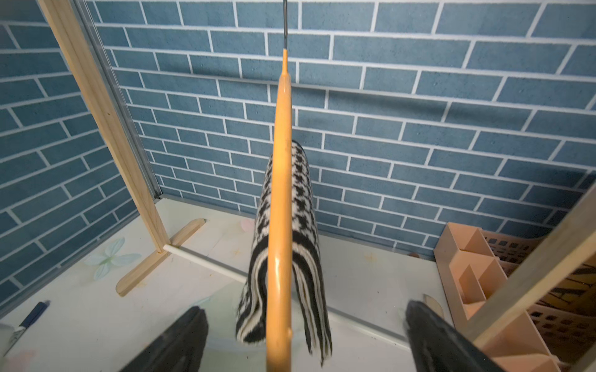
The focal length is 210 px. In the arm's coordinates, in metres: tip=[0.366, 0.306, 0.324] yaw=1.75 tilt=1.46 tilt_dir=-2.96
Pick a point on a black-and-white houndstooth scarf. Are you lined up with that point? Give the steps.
Black-and-white houndstooth scarf: at (317, 318)
Where the gripper would land, going straight down: below the image
Gap right in the image ≈ 0.006 m
Gap up in the image ≈ -0.005 m (as if seen from straight overhead; perspective puts the point's pixel above the landing spot)
Image right, in the arm's axes = (cos(yaw), sin(yaw)) = (cos(1.75), sin(1.75)) = (-0.178, 0.984)
Image up, in the arm's axes = (-sin(yaw), cos(yaw)) = (-0.984, -0.178)
Move = gap right × image right + gap up × image up = 0.006 × (-0.178, 0.984) + (-0.005) × (-0.984, -0.178) = (0.004, 0.007) m
Goal = tip + move = (0.366, 0.306) + (0.004, 0.007) = (0.370, 0.313) m
Length of the move = √(0.004² + 0.007²) = 0.008 m
Lined up (within 0.02 m)? 0.008 < 0.02, so yes
